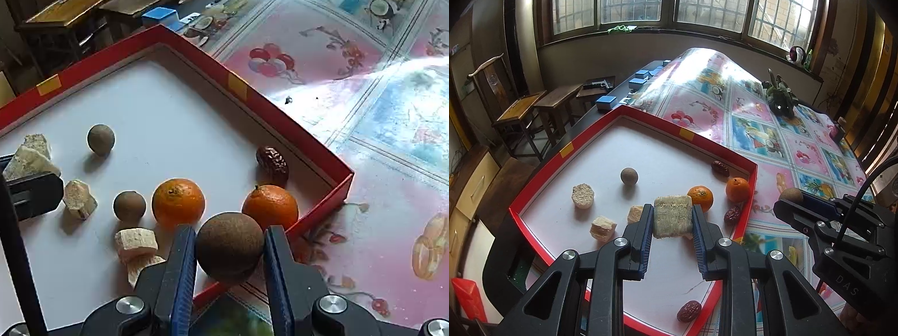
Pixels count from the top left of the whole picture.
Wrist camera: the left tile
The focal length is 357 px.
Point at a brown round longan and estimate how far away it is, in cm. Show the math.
Location: (229, 246)
Opposite edges: (222, 282), (236, 212)
Size in pixels = sqrt((236 - 222)^2 + (282 - 212)^2) = 71 px
Real size: about 2.4 cm
Distance = focal length * real size / size in pixels = 357 * 2.4 / 71 = 12.1 cm
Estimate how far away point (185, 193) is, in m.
0.215
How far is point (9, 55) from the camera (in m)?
1.696
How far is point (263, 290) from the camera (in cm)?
20.0
